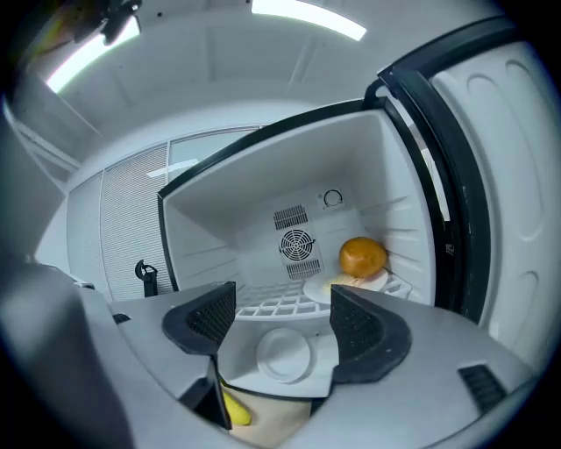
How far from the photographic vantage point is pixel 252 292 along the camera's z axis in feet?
0.992

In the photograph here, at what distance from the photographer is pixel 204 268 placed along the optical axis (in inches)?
9.59

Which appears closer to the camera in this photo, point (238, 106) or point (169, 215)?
point (169, 215)

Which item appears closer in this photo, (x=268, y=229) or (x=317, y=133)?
(x=317, y=133)

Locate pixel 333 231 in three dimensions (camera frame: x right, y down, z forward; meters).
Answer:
(0.128, 0.025, 0.313)

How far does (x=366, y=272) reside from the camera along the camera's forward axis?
178mm

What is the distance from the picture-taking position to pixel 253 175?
20.5cm

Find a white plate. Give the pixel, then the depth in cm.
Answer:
(316, 288), 21.7 cm

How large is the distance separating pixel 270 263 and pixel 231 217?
17.2cm

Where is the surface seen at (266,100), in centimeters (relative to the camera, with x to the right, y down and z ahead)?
(-22.6, -175.1, 150.3)

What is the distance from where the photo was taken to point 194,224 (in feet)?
0.818

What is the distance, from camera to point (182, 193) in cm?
19.0

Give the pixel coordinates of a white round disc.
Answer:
[282,354]

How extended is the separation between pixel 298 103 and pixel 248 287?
241.6 cm

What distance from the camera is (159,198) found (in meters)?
0.197

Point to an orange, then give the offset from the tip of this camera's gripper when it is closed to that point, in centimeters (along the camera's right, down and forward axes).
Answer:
(362,255), offset (13.2, -0.1, 7.7)

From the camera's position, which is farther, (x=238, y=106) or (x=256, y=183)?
(x=238, y=106)

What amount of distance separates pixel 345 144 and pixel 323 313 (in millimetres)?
240

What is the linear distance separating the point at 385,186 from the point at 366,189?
60 mm

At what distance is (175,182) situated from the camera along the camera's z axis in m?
0.185
